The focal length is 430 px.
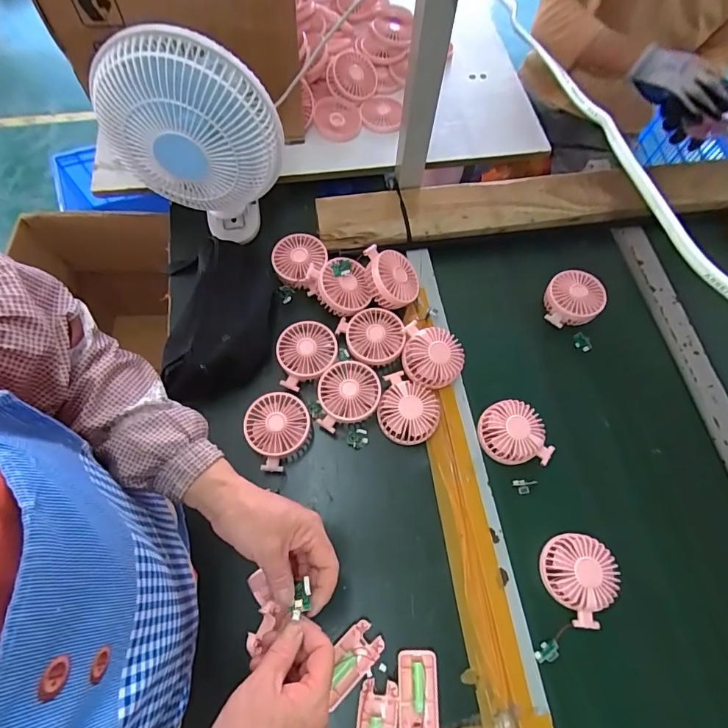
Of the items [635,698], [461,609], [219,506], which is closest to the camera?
[219,506]

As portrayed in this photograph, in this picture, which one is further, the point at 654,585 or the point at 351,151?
the point at 351,151

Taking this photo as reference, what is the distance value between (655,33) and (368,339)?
1.000 meters

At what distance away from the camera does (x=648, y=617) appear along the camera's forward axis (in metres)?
0.653

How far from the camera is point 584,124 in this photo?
1142 millimetres

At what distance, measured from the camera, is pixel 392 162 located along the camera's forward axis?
2.583 feet

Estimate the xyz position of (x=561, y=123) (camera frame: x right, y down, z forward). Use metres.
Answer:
(0.528, -0.642, 1.152)

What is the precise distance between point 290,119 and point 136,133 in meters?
0.319

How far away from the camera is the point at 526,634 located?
1.759ft

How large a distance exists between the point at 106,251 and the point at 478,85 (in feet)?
2.884

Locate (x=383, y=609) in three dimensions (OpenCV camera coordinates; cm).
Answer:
(2.5, 31.1, 54.3)

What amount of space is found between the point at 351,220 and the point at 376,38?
1.496ft

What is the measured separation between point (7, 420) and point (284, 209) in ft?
2.348

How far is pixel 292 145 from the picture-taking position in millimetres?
803

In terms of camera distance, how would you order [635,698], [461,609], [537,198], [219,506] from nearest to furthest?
[219,506], [461,609], [635,698], [537,198]

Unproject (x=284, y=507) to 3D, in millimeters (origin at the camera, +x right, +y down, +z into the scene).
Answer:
(-67, 122, 366)

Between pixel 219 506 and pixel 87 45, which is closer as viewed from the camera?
pixel 219 506

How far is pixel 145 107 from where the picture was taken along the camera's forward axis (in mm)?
464

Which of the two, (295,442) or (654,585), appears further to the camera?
(654,585)

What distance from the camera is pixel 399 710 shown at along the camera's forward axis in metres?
0.501

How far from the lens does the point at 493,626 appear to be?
54.0cm

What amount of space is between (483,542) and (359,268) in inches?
17.31

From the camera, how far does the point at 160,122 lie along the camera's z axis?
0.480 m
